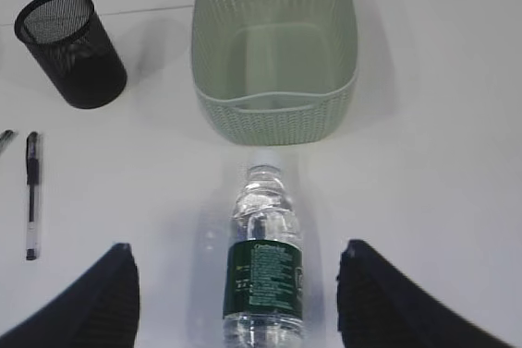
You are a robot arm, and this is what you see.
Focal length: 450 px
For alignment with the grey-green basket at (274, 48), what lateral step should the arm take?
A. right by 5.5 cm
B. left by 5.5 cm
A

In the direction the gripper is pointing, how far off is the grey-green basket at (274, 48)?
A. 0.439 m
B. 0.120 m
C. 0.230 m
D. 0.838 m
A

